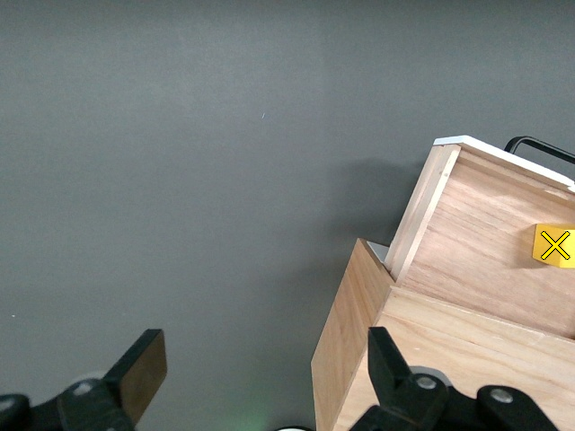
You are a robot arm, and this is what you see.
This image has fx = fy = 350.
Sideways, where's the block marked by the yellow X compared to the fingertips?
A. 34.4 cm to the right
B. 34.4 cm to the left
A
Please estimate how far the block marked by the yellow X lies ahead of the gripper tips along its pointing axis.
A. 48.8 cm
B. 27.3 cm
B
